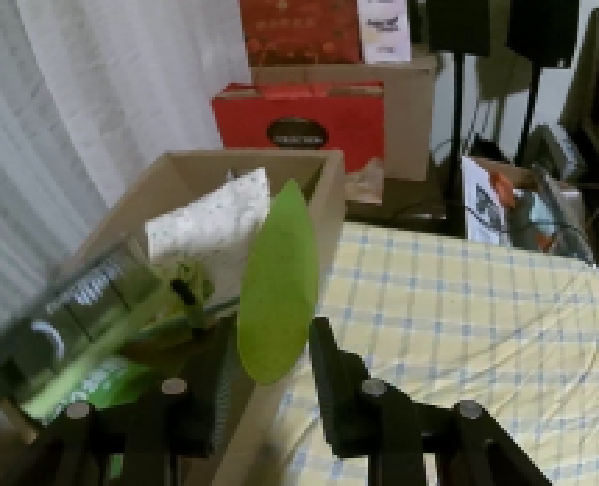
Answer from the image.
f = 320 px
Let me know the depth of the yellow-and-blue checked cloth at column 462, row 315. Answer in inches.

11.1 inches

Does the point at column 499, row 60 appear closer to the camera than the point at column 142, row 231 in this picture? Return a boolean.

false

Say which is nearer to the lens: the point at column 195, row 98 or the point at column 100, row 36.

the point at column 100, row 36

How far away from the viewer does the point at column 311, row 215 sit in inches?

10.2 inches

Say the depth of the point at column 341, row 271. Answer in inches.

13.3 inches

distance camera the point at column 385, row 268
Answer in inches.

13.1 inches

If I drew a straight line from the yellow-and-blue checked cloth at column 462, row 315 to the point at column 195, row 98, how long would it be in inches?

18.2 inches

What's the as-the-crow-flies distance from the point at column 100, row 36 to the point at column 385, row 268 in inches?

17.4 inches

